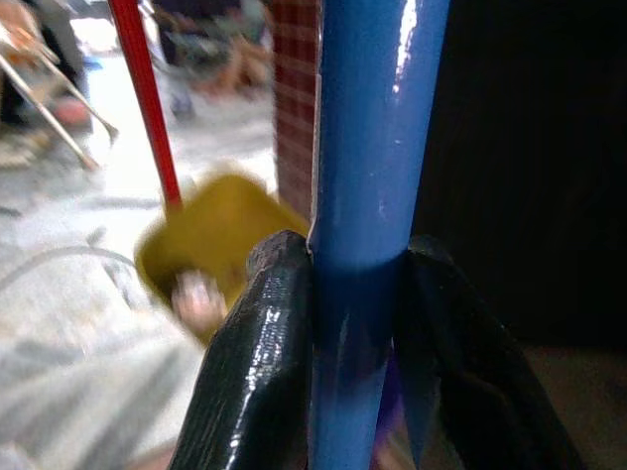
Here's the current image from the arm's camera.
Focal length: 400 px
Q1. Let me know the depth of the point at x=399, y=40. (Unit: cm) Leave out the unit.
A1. 6.4

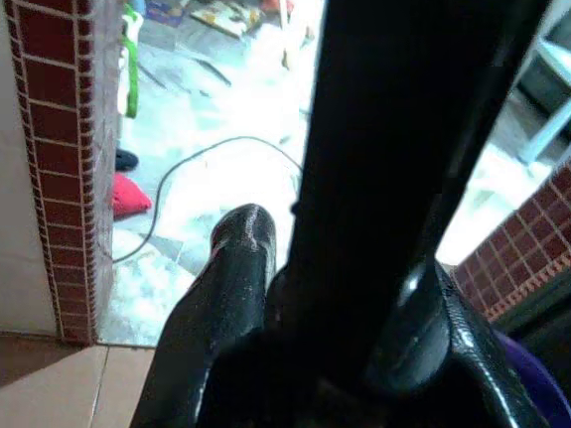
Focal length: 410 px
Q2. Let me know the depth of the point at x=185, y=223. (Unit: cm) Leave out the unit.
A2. 112.4

